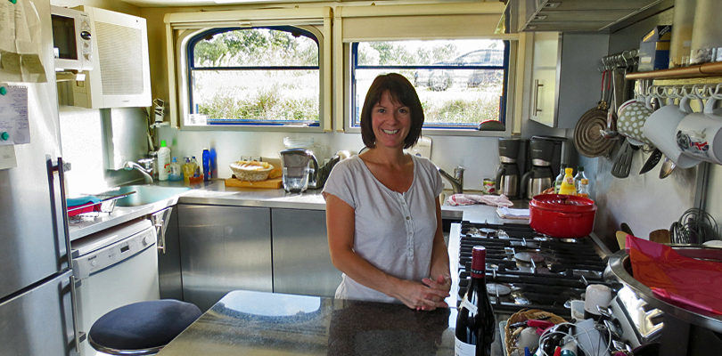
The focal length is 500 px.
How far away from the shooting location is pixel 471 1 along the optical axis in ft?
10.6

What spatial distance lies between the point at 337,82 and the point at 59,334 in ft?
7.18

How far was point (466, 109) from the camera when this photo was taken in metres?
3.47

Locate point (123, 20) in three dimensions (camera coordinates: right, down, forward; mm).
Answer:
(-1473, -975, 3078)

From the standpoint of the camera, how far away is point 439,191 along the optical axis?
5.47 ft

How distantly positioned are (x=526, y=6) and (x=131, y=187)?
285cm

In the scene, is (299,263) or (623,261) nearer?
(623,261)

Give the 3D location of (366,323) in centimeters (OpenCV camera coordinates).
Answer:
(1, 35, 121)

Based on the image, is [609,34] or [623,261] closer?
[623,261]

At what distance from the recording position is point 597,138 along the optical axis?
7.27 feet

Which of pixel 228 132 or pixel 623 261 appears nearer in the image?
pixel 623 261

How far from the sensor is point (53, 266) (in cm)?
204

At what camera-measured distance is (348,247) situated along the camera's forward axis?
147 centimetres

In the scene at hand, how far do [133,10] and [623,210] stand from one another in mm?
3454

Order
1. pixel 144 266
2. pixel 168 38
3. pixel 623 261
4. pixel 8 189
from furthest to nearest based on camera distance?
1. pixel 168 38
2. pixel 144 266
3. pixel 8 189
4. pixel 623 261

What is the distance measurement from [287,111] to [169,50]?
3.12 feet

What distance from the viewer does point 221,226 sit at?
125 inches

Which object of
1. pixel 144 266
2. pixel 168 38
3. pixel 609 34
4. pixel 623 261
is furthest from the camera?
pixel 168 38

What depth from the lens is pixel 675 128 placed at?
1.17 m

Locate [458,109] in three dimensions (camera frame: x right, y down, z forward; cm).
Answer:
(68, -48, 347)

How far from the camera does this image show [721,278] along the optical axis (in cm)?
86

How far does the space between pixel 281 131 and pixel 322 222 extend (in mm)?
942

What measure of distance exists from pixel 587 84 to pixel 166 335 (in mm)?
2062
